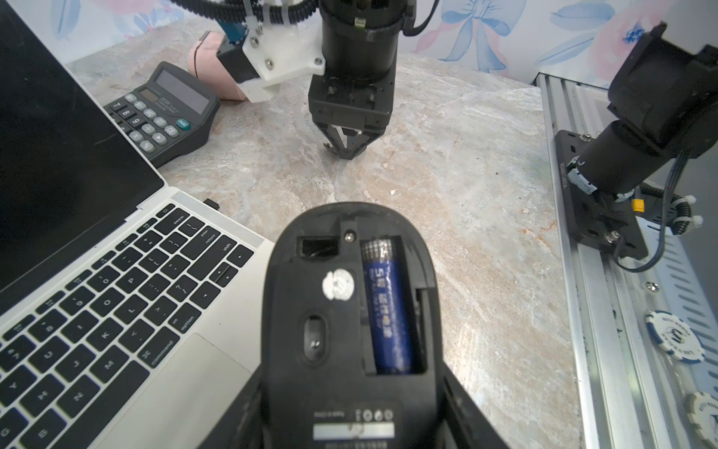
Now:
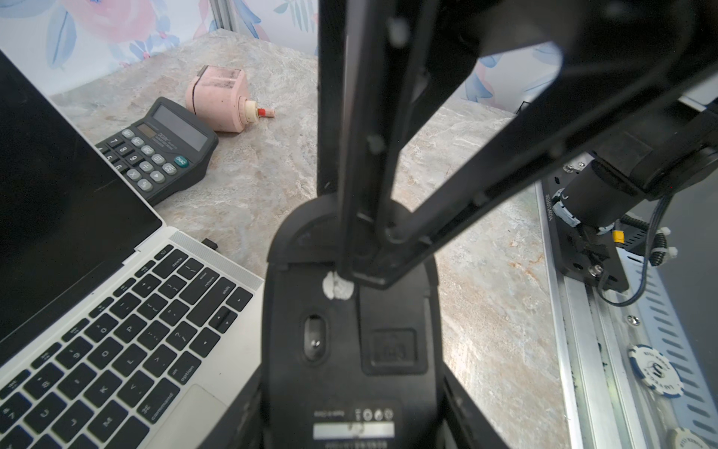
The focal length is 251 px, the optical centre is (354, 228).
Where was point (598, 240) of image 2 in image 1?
[615, 207]
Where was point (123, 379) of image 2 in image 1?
[125, 327]
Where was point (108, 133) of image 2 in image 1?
[111, 99]
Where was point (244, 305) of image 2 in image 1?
[244, 261]
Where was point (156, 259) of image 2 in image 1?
[158, 217]
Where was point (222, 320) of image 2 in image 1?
[222, 275]
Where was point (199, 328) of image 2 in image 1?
[199, 281]
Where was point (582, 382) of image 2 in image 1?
[594, 346]
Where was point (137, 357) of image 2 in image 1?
[138, 307]
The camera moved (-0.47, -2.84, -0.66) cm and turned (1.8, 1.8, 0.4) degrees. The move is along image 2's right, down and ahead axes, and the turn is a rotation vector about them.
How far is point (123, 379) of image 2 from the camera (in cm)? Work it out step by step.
Same point in image 1: (125, 327)
Lens distortion: small, but non-square pixels can throw off triangulation
Depth by eye ≈ 17.9 cm
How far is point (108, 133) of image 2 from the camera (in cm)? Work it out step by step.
Same point in image 1: (111, 99)
Lens distortion: small, but non-square pixels can throw off triangulation
Depth by eye ≈ 34.1 cm
